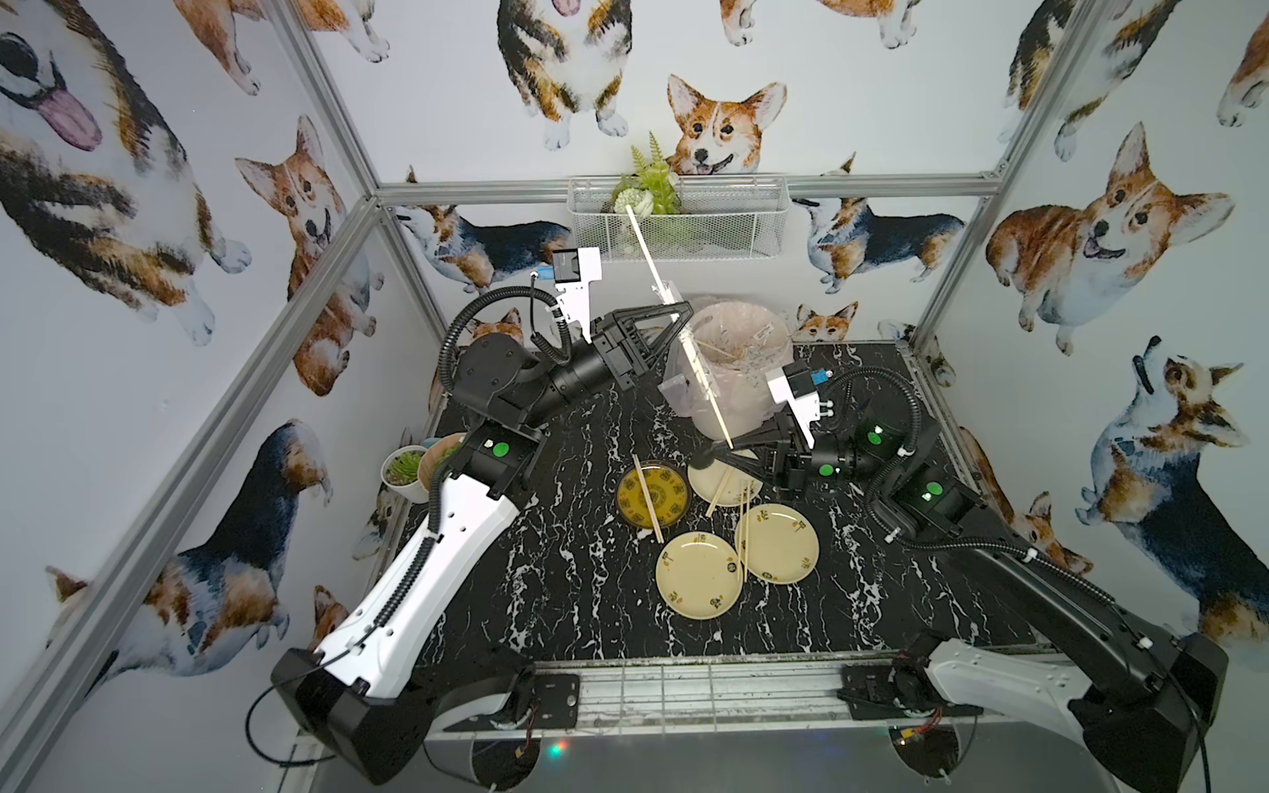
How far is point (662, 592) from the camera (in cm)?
84.8
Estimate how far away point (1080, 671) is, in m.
0.504
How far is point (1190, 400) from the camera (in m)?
0.645
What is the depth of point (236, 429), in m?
0.598
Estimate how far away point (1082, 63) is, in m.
0.784
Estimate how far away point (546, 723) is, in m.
0.733
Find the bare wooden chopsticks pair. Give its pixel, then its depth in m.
(655, 522), 0.920 m
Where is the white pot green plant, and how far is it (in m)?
(400, 470), 0.891 m
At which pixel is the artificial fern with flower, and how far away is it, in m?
(651, 188), 0.844 m
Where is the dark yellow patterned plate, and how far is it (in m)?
(670, 491), 0.983 m
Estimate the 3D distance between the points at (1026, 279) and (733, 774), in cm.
97.8
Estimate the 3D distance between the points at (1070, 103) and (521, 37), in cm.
90.2
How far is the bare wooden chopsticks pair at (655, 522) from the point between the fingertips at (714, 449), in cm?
38.8
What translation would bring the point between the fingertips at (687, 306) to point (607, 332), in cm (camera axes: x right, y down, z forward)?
-7.7, 3.2, -4.9
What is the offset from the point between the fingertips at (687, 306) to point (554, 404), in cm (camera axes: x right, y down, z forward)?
-13.4, 10.0, -1.4
